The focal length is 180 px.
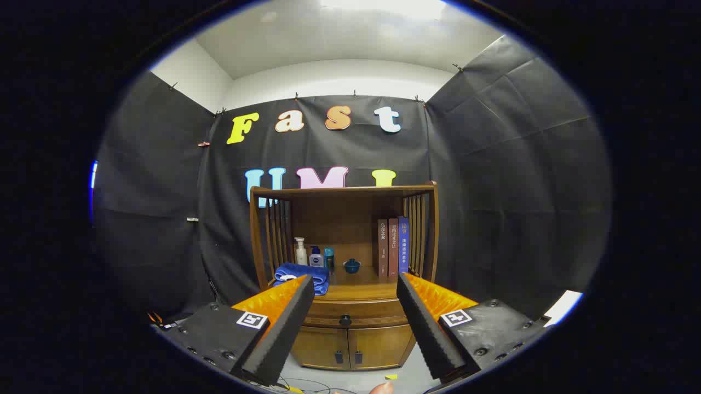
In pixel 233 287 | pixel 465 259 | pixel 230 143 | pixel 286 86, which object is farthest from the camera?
pixel 286 86

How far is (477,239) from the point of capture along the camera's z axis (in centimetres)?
84.1

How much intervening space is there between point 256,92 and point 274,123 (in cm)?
68.9

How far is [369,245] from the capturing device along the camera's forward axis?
0.820m

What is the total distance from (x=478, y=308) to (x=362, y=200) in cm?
78.0

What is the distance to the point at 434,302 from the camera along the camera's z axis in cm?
9.1

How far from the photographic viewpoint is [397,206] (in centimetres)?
83.8

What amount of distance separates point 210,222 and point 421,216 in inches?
55.51

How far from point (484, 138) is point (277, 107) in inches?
63.68

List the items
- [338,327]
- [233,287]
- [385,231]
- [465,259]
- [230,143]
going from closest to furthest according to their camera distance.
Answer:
[338,327]
[385,231]
[465,259]
[233,287]
[230,143]

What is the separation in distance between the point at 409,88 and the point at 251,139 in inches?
63.86

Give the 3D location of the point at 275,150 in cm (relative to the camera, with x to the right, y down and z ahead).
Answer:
(-59.3, -46.2, 120.3)

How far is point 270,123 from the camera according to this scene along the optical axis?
1.228 metres

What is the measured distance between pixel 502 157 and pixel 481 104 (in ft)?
1.461

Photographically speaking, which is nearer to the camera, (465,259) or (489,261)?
(489,261)

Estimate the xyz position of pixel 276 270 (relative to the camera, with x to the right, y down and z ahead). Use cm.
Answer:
(-26.0, 25.4, 52.2)

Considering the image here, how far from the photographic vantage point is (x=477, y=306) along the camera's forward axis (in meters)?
0.067

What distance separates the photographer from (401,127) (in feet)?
4.296

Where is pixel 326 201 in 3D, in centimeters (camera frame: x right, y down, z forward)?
(-13.1, -1.4, 83.4)

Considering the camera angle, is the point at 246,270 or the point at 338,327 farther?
the point at 246,270

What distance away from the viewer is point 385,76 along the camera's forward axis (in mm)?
1433

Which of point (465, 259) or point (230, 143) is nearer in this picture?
point (465, 259)

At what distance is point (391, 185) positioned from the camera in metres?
1.248
